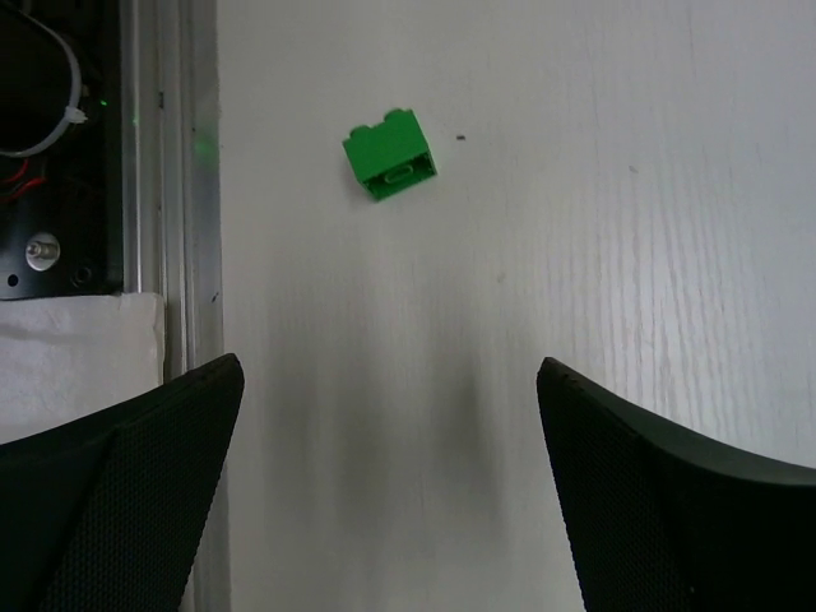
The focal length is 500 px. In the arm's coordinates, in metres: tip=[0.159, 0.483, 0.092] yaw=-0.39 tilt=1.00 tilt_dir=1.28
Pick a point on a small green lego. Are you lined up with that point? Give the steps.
Small green lego: at (389, 153)
Where the gripper would land, going straight down: (420, 368)
Gap right in the image ≈ -0.008 m
Gap up in the image ≈ 0.086 m
Image right, in the arm's axes = (cos(yaw), sin(yaw)) = (cos(-0.39), sin(-0.39)) = (0.925, -0.380)
Image up, in the arm's axes = (-sin(yaw), cos(yaw)) = (0.380, 0.925)
Move = gap right · image right + gap up · image up = -0.008 · (0.925, -0.380) + 0.086 · (0.380, 0.925) = (0.025, 0.083) m
Target = tip + move = (0.159, 0.483) + (0.025, 0.083) = (0.184, 0.566) m
Distance to move = √(0.025² + 0.083²) = 0.087 m
Lined up (within 0.02 m)? 0.087 ≥ 0.02, so no
